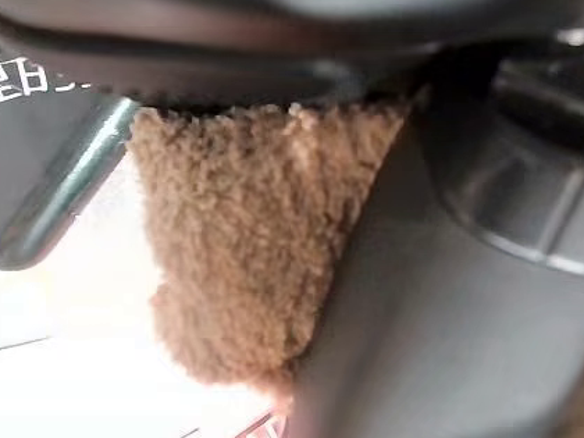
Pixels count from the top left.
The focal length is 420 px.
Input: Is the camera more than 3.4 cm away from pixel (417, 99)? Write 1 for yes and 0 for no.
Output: 1
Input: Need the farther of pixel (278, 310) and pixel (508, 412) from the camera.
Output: Pixel (278, 310)
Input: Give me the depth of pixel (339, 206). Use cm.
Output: About 7.9 cm
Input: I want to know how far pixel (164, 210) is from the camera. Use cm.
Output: About 8.4 cm
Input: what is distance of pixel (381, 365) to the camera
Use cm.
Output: About 6.8 cm
